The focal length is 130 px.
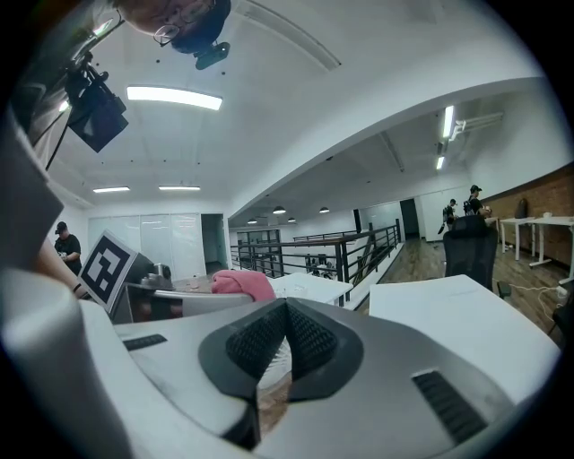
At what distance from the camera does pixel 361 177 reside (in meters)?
5.08

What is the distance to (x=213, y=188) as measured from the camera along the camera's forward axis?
4.57m

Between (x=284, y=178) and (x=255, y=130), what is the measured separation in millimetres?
1506

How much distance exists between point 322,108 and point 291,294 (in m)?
2.21

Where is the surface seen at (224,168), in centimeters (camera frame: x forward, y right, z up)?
(396.9, -199.7, 192.2)

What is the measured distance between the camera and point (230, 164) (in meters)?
3.82

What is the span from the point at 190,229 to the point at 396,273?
19.427ft

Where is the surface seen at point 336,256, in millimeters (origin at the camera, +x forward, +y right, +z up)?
(1605, 631, -371)

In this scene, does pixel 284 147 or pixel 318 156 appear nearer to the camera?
pixel 318 156

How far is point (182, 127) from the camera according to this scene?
2017 mm

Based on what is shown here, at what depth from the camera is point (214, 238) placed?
17.051ft

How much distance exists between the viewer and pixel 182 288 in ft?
9.41

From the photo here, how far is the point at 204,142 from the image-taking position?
8.748ft

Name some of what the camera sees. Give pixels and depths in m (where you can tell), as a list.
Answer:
- fan (280, 360)
- black railing (359, 252)
- pink cloth (243, 284): 0.151 m
- white tabletop (448, 315)
- black chair (471, 252)
- bright strip light (175, 98)

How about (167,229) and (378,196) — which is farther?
(378,196)

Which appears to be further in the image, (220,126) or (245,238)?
(245,238)

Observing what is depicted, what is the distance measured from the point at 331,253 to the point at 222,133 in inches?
246.53

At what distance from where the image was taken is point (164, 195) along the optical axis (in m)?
3.51
